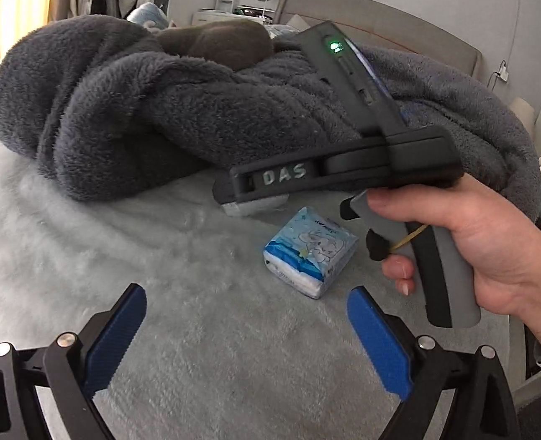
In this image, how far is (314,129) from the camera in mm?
259

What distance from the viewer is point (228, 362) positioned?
12.5 centimetres

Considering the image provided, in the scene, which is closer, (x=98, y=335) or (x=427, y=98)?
(x=98, y=335)

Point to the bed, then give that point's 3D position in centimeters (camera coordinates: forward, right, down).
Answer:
(122,273), at (14.8, -9.7, 3.6)

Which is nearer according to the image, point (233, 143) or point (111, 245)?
point (111, 245)

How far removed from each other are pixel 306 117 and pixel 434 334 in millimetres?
244

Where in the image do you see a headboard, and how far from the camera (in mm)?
(394, 21), 1228 mm

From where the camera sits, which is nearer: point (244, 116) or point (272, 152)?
point (244, 116)

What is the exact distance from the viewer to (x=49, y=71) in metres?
0.14

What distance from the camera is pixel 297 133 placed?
24.5 cm

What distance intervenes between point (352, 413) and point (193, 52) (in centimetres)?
41.3

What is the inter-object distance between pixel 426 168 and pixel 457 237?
0.04m

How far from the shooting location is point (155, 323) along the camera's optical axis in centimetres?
13.0

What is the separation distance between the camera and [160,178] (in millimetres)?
229

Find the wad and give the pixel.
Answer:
[254, 206]

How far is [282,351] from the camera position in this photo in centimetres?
13.9

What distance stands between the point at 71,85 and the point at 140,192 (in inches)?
4.99

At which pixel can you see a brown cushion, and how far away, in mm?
(223, 40), 296 mm

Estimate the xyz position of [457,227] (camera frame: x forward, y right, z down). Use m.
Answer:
(0.105, 0.096, 0.004)

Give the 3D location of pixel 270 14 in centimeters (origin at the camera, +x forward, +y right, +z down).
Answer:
(160.6, 4.7, -166.0)

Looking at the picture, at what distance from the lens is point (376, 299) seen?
187mm
